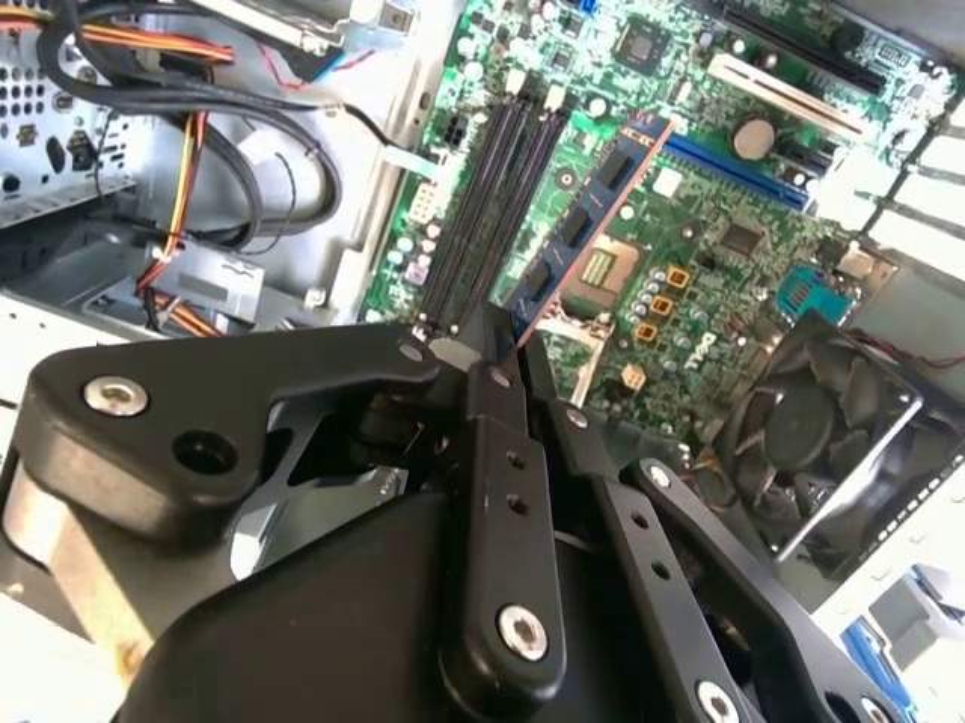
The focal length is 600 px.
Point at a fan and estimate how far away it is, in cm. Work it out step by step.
Position in the image: (822, 430)
Edges: (761, 532), (894, 364)
Size in pixels = √((894 - 761)² + (532 - 364)²) = 214 px
Real size ≈ 9.3 cm
Distance = focal length × real size / size in pixels = 600 × 9.3 / 214 = 26.1 cm
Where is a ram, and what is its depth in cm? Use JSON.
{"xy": [591, 219], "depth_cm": 14.6}
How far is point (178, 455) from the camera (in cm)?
6.8
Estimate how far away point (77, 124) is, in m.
0.282
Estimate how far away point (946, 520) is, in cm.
22.2
